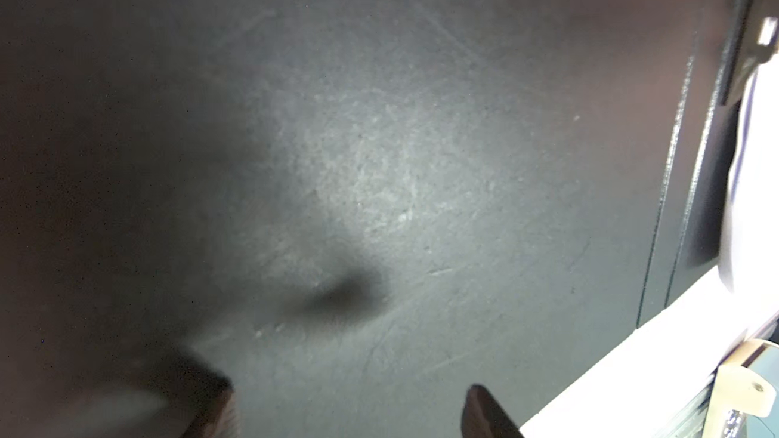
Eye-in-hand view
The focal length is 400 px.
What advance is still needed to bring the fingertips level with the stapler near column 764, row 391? 14.5 centimetres.
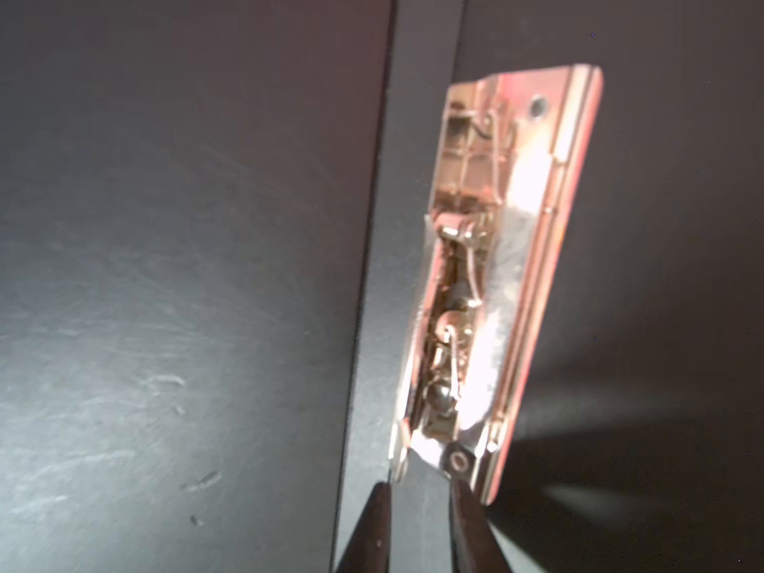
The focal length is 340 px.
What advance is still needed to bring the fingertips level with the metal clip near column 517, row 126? 2.6 centimetres.
